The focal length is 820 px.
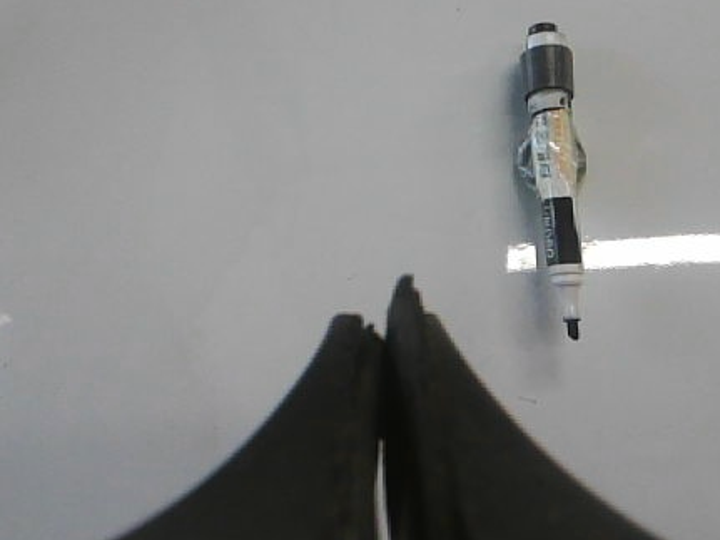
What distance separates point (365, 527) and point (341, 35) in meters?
0.337

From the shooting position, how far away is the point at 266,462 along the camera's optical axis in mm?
82

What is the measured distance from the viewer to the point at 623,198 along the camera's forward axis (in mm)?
363

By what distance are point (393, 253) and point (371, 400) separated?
0.274 m

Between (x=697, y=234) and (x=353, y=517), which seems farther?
(x=697, y=234)

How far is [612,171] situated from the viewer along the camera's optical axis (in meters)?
0.365

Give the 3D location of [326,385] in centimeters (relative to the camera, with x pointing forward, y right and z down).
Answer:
(10.2, -0.4, 1.4)

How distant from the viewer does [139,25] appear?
1.289 ft

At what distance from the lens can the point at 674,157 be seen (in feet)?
1.188

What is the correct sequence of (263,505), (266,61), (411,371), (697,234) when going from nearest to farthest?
(263,505) → (411,371) → (697,234) → (266,61)

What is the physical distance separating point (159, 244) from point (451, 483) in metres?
0.324

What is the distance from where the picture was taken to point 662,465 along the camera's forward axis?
353 mm

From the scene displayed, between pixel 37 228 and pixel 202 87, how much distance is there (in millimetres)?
101

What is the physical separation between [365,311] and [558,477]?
11.51 inches

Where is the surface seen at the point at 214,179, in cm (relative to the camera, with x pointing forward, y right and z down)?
(38.4, -6.8, -4.2)

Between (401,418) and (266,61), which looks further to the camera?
(266,61)

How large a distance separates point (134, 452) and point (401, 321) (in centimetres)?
28.9

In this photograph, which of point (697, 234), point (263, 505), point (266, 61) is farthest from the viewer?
point (266, 61)

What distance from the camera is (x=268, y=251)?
0.379 meters

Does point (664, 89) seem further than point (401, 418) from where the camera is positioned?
Yes

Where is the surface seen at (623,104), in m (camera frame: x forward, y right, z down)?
(0.366, 0.121, -0.075)

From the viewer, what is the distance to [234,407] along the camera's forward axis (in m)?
0.376

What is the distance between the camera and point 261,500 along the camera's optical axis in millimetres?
74
